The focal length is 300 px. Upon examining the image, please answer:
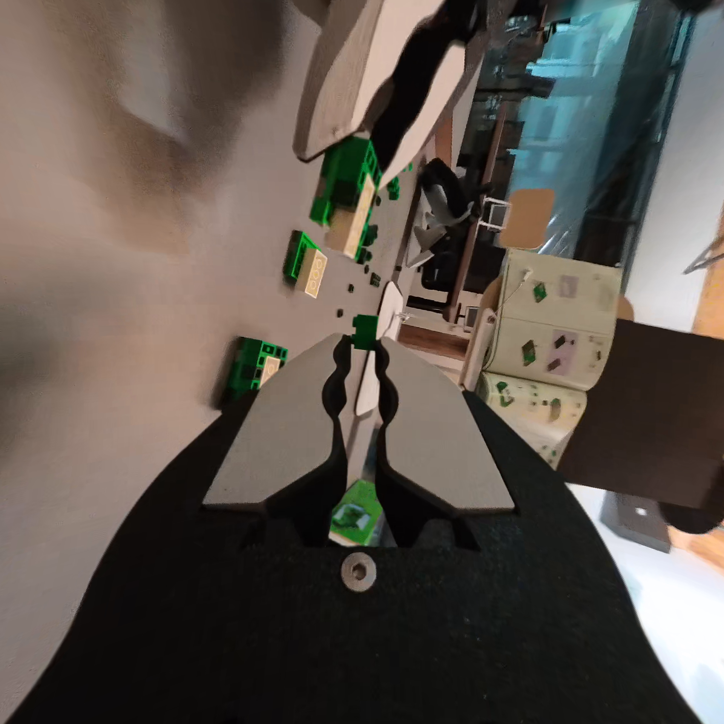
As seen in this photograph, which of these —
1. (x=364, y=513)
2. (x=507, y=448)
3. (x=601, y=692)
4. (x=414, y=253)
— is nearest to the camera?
(x=601, y=692)

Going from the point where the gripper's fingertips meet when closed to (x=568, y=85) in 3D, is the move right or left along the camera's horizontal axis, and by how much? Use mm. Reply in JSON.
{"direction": "right", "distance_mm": 2598}

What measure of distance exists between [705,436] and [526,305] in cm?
38.1

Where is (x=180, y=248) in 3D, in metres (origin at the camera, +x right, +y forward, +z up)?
(-0.081, 0.135, 0.051)

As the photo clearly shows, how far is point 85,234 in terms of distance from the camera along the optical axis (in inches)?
4.02

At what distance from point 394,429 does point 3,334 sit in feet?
0.384

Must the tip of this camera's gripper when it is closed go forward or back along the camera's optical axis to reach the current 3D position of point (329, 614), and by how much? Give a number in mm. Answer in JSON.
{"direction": "back", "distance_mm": 99}

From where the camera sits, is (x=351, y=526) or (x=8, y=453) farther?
(x=351, y=526)

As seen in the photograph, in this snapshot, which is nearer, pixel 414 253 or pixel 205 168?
pixel 205 168

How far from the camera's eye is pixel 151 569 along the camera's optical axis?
53 mm

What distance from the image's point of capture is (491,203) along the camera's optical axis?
1824 millimetres

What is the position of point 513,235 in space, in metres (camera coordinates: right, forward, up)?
(0.888, 1.777, 0.740)

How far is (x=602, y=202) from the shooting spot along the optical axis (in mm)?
3620

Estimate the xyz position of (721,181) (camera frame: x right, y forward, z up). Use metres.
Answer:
(3.788, 3.204, 1.903)

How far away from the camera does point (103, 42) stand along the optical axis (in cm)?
9.4

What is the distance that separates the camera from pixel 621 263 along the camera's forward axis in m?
3.507

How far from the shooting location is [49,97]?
0.086 metres

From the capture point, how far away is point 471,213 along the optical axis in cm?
51.3

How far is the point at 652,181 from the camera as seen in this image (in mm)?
3400

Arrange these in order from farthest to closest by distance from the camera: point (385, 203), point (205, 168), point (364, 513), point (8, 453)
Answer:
1. point (364, 513)
2. point (385, 203)
3. point (205, 168)
4. point (8, 453)

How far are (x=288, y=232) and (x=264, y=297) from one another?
48 mm

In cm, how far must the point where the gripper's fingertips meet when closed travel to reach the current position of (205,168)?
10.6

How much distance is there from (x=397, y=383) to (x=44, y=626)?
6.67 inches

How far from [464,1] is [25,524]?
26.6 centimetres

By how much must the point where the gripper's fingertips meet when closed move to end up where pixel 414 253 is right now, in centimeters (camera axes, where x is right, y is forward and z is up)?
(10.8, 47.9, 21.2)

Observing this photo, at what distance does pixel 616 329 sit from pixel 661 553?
12.633 ft

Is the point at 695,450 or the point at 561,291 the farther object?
the point at 695,450
